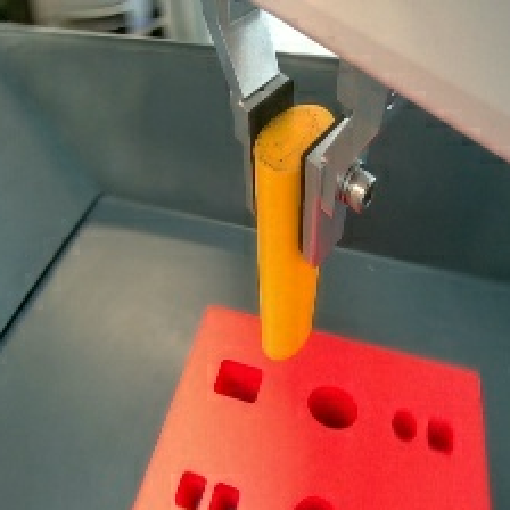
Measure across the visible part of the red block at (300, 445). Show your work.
Physical size: about 23.4 cm
Edge pixels: (158, 445), (483, 445)
Size in pixels = 483 - 158 = 325 px
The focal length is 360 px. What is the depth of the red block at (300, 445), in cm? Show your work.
Distance = focal length * physical size / size in pixels = 360 * 23.4 / 325 = 25.9 cm
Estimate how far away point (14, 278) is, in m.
0.394
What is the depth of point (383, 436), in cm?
25.7
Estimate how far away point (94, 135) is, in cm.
44.3
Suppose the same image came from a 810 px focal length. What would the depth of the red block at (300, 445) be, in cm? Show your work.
Distance = focal length * physical size / size in pixels = 810 * 23.4 / 325 = 58.3 cm
